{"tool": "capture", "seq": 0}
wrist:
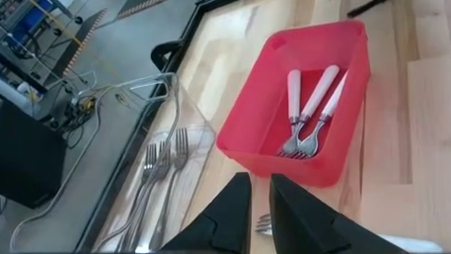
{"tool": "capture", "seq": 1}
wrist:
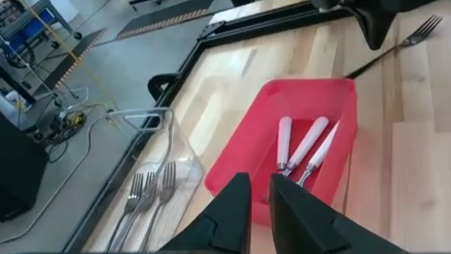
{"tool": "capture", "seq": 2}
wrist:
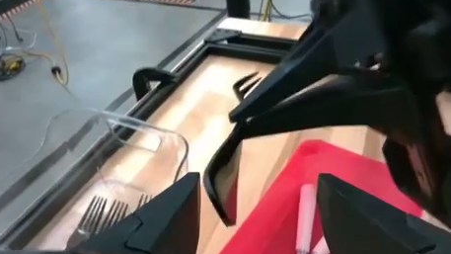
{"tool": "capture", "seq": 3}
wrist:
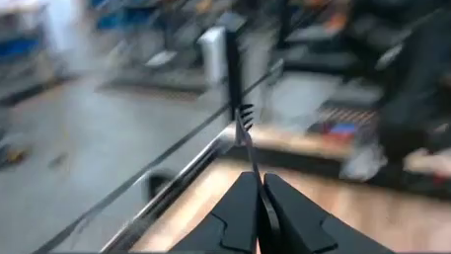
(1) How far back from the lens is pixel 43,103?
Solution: ~364.3 cm
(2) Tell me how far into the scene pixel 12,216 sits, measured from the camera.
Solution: ~189.8 cm
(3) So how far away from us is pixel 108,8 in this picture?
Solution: ~504.1 cm
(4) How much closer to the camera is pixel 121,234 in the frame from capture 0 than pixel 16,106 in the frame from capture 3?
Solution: 308.1 cm
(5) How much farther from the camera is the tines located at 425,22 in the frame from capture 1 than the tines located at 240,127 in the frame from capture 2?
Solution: 33.1 cm
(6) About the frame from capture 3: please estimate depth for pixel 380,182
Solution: ~59.2 cm
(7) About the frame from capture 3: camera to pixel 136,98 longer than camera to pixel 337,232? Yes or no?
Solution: yes
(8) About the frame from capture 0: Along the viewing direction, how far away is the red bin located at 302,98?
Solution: ~41.1 cm
